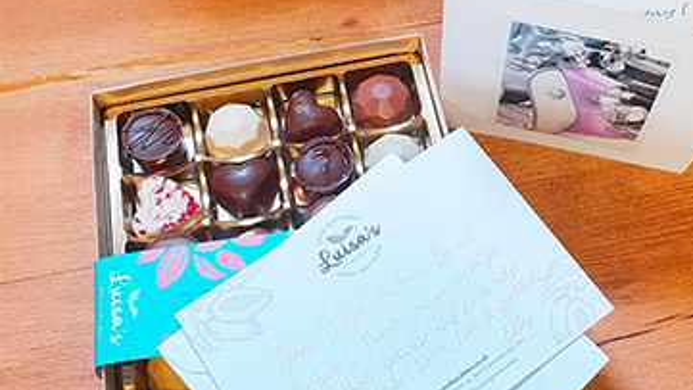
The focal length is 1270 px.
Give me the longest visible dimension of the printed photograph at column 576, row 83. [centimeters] 7 centimeters
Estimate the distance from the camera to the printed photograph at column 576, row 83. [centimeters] 56 centimeters
